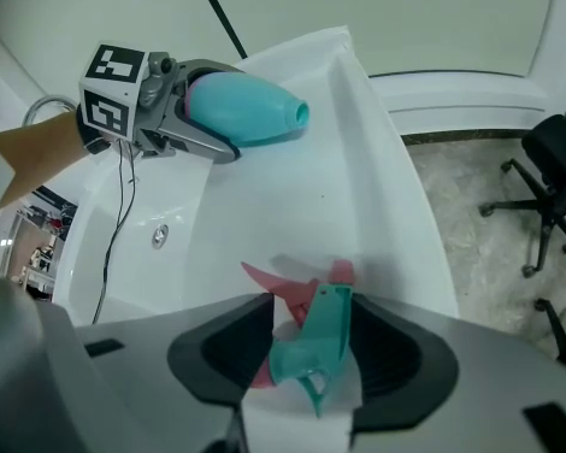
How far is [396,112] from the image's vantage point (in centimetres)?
68.3

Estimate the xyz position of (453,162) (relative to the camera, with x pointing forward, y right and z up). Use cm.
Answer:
(63.9, 85.2, 31.3)

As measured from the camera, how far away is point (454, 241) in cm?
55.9

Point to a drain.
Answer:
[157, 236]

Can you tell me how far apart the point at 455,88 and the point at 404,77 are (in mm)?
279

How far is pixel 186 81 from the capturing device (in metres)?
0.172

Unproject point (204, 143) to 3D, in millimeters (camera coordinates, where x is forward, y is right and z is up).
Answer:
(177, -86, 86)

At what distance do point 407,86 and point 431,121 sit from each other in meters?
0.222

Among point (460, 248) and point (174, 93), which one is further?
point (460, 248)

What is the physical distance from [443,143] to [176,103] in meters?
1.153

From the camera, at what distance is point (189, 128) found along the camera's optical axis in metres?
0.171

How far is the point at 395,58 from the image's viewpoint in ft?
1.943

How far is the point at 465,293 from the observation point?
0.481 metres

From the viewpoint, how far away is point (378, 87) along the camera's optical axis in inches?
26.71

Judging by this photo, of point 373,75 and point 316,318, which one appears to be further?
point 373,75

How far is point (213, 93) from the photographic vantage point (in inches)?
6.13

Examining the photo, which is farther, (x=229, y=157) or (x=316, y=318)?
(x=229, y=157)

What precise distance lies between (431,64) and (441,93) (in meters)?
0.224
